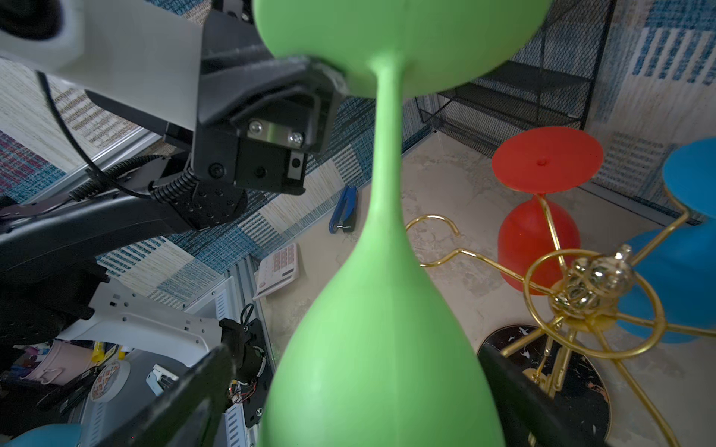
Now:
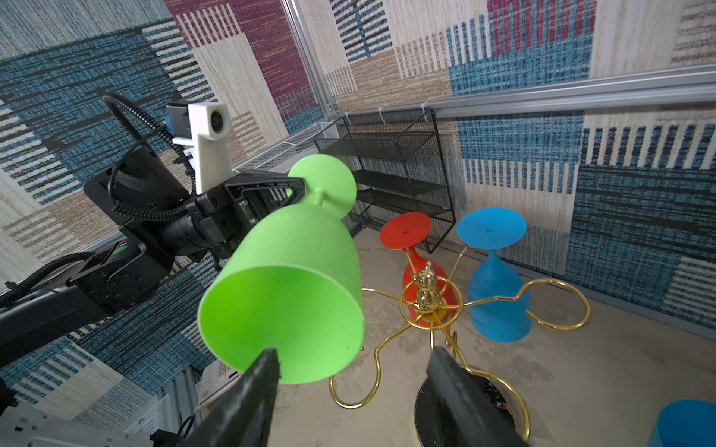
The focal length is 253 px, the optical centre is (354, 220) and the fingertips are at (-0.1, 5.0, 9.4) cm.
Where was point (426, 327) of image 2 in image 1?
[565, 331]
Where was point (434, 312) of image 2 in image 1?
[592, 319]
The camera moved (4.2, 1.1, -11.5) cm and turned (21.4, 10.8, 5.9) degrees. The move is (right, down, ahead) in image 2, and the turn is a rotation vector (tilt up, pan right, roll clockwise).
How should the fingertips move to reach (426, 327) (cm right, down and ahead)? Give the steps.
Match in image 1: (565, 331)
Lens distortion: small
Corrected for the turn = (565, 331) rotated by (-21.4, -10.8, -5.9) degrees = (548, 417)
Disparity in x = 548 - 426 = 122 px
Pixels from centre = 548 - 354 = 194 px
Depth = (focal length * move right - pixels from centre * move ahead) / disparity = (253 * 4.2 - 194 * (-11.5)) / 122 = (1062.6 - (-2231)) / 122 = 3293.6 / 122 = 27.0 cm
Right of the camera ≈ 7.7 cm
Down from the camera ≈ 10.7 cm
Offset = (right, down, depth) - fingertips = (7.7, 10.7, 27.0) - (-0.1, 5.0, 9.4) = (7.8, 5.7, 17.6) cm
Between the fingers? no
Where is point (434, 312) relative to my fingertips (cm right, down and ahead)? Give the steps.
Match in image 1: (592, 319)
Lens distortion: small
Corrected for the turn = (592, 319) rotated by (-21.4, -10.8, -5.9) degrees = (566, 396)
Disparity in x = 566 - 434 = 132 px
Pixels from centre = 566 - 354 = 212 px
Depth = (focal length * move right - pixels from centre * move ahead) / disparity = (253 * 4.2 - 212 * (-11.5)) / 132 = (1062.6 - (-2438)) / 132 = 3500.6 / 132 = 26.5 cm
Right of the camera ≈ 8.5 cm
Down from the camera ≈ 9.0 cm
Offset = (right, down, depth) - fingertips = (8.5, 9.0, 26.5) - (-0.1, 5.0, 9.4) = (8.6, 4.0, 17.1) cm
Between the fingers? no
